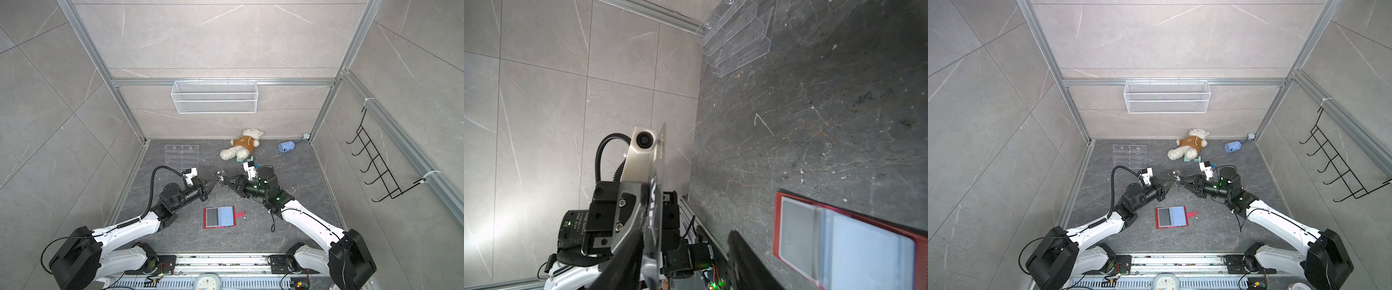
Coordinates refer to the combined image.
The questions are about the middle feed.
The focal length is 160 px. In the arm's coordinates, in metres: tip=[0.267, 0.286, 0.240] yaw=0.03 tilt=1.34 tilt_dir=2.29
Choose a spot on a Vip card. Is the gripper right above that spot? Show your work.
Vip card: pixel (656, 200)
Going straight down, the gripper lands at: (889, 226)
Error right in the image ~ -0.010 m
Error up in the image ~ 0.020 m
Image right, in the arm's axes = (cos(yaw), sin(yaw)) = (cos(0.03), sin(0.03)) = (1.000, 0.030)
Image up, in the arm's axes = (-sin(yaw), cos(yaw)) = (-0.030, 1.000)
Move = error right * image right + error up * image up = -0.010 * (1.000, 0.030) + 0.020 * (-0.030, 1.000) = (-0.011, 0.020) m
New position = tip + move = (0.267, 0.286) + (-0.011, 0.020) = (0.256, 0.306) m
Length of the move = sqrt((-0.011)**2 + 0.020**2) = 0.023 m
Lined up (within 0.02 m)? 0.023 >= 0.02, so no
